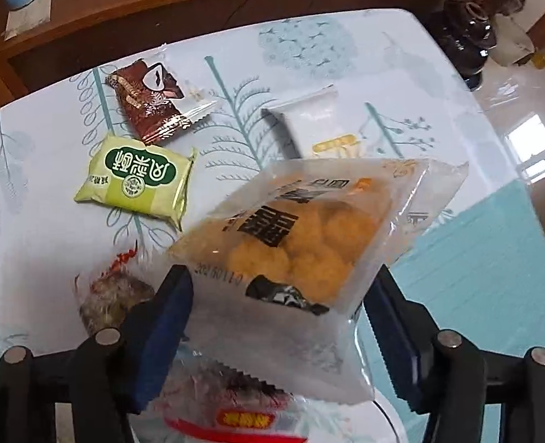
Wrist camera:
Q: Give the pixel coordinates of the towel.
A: can't see any towel
Q: The spot at (532, 245) is how far from the camera, in cm?
A: 23.6
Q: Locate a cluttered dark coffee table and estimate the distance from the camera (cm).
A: not in the image
Q: Where in the image do you see a lime-green pack, and how far from the camera (in cm)?
A: (137, 180), 18.2 centimetres
Q: How far off is the spot at (503, 106) from whoever took this picture, in cm?
A: 123.9
Q: Hey, which is nearer the camera, the dark brown wrapper or the spot at (467, 6)?
A: dark brown wrapper
